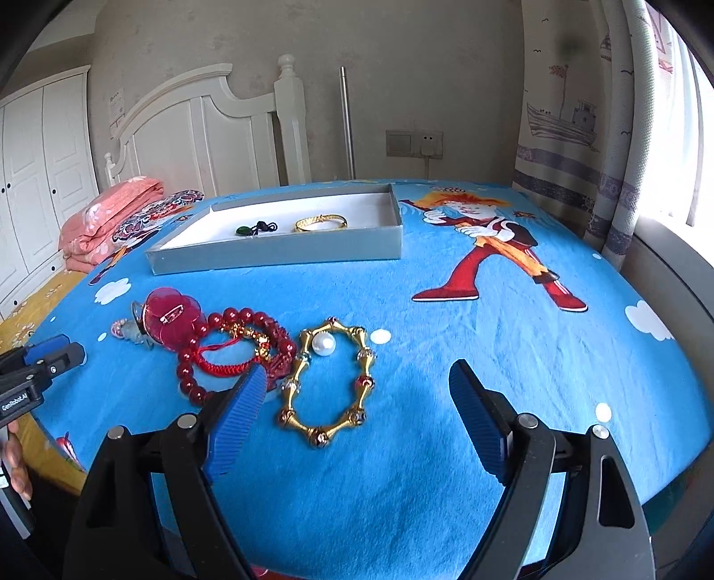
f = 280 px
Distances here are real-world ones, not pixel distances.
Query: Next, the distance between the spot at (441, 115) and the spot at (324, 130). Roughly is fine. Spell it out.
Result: Thirty-eight centimetres
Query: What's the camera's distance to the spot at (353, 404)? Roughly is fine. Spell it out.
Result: Thirteen centimetres
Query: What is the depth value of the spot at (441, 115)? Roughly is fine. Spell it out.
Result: Sixty-seven centimetres
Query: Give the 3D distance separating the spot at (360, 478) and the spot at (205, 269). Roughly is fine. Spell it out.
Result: Twenty-six centimetres
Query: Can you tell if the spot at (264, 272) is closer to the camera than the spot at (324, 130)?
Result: Yes
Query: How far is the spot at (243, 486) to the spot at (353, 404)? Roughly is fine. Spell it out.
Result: Seven centimetres
